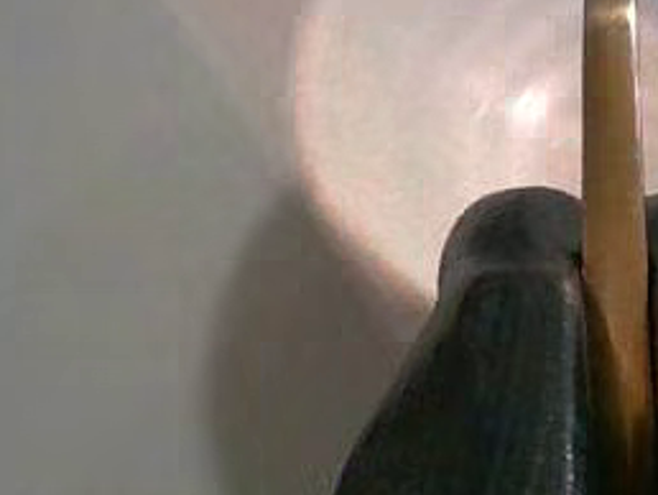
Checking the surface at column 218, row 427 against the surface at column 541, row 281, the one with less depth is the surface at column 541, row 281.
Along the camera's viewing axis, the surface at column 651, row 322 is 77 mm out.
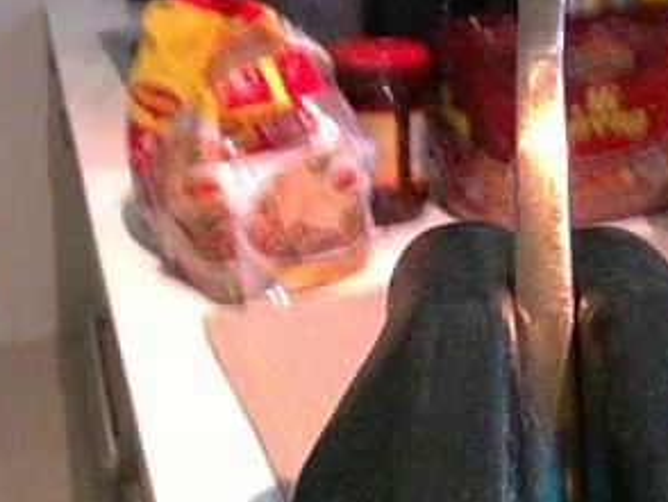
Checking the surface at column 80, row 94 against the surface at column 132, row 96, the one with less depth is the surface at column 132, row 96.
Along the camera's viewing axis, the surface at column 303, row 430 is 349 mm out.
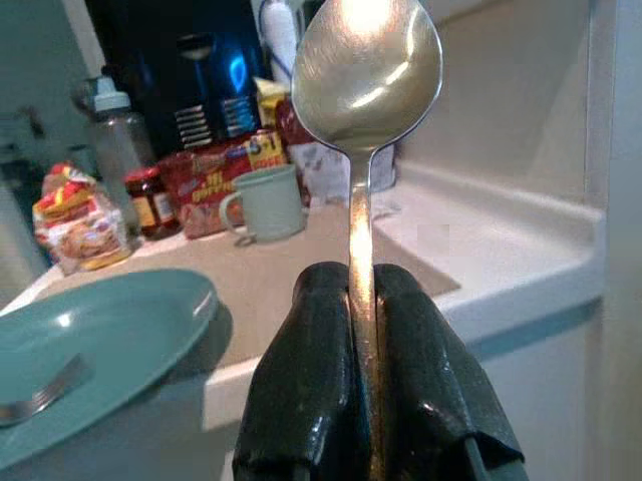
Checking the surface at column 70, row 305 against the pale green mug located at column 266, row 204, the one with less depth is the surface at column 70, row 305.
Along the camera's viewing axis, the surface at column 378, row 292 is 86 mm out.
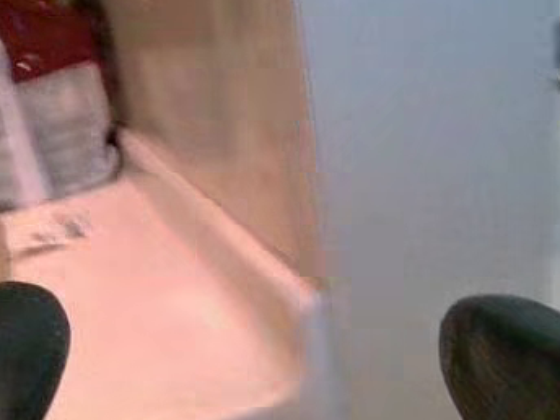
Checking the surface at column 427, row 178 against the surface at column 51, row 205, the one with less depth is the surface at column 427, row 178.
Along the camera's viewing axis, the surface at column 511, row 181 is 238 mm out.
